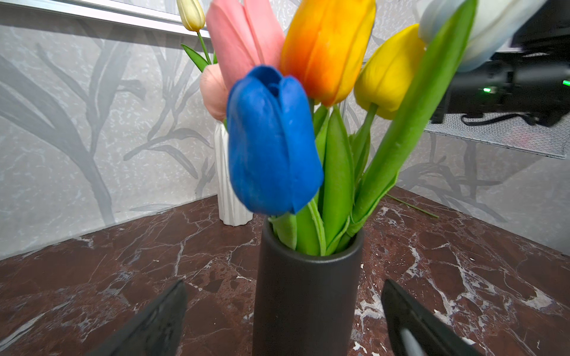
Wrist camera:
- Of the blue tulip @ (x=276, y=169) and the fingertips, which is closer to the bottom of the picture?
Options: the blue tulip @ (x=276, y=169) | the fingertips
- the fingertips
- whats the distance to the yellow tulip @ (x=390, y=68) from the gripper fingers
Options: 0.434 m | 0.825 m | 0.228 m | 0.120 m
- 0.120 m
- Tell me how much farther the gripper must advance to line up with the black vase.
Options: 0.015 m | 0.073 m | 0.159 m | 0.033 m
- 0.015 m
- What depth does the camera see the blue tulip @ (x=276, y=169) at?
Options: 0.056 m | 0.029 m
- 0.056 m
